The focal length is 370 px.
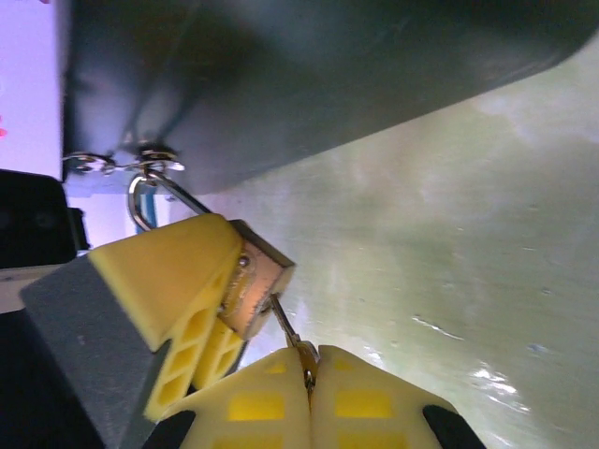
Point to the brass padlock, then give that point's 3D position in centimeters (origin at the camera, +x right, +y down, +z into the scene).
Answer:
(255,283), at (-1.4, 1.8, 11.1)

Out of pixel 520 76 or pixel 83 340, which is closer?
pixel 520 76

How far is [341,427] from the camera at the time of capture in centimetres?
5.9

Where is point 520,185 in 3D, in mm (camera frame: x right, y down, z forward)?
(51, -9, 84)

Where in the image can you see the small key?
(285, 321)

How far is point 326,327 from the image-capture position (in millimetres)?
150

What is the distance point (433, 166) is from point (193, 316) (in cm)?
8.1

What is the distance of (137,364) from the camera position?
94 mm

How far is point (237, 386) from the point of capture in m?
0.072

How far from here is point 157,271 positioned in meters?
0.099

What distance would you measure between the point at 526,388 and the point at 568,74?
71 millimetres

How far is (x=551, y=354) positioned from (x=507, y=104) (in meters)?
0.058

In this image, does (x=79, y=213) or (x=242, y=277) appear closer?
(x=242, y=277)

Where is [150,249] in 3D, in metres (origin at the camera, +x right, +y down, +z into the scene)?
(-0.043, 0.007, 0.102)

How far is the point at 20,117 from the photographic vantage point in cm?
58.6

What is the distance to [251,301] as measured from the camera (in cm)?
11.1

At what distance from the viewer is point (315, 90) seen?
0.082 metres

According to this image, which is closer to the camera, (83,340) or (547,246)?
(547,246)

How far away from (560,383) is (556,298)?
18 millimetres
